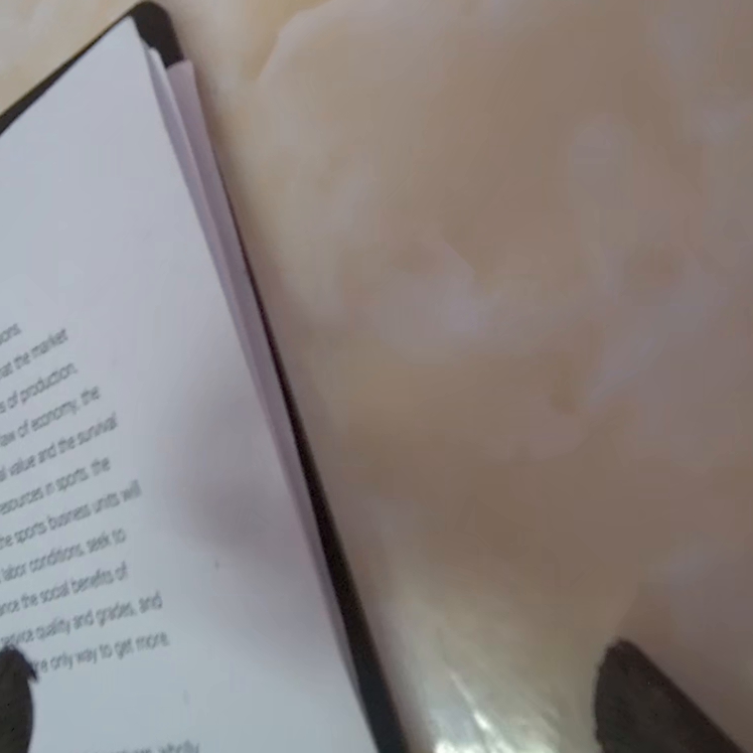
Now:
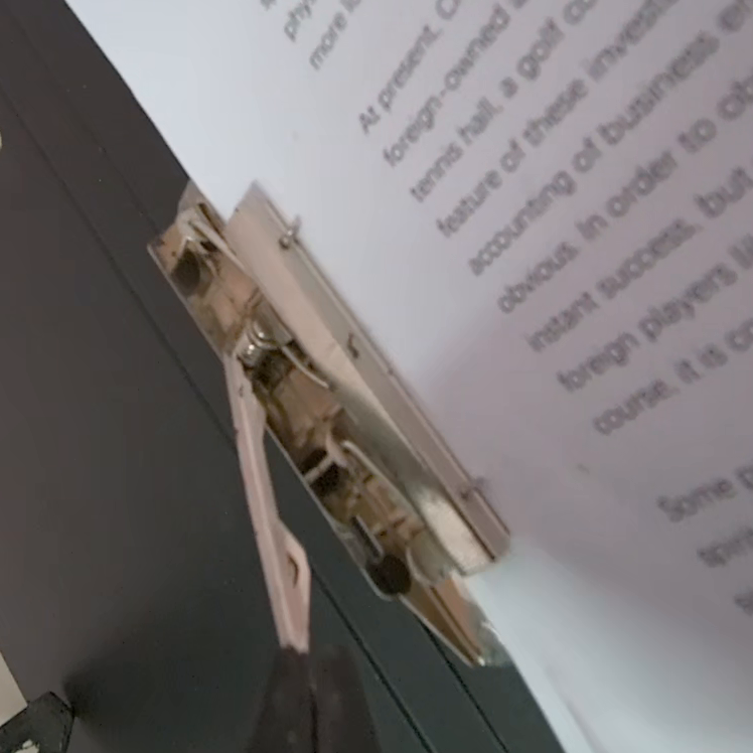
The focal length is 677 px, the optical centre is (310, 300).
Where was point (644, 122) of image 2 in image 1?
out of view
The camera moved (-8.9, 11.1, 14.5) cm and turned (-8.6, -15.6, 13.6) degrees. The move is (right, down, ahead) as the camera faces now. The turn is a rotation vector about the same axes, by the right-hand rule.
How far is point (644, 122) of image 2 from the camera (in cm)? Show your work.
In image 1: out of view, so can't triangulate
Estimated depth ≈ 7.6 cm
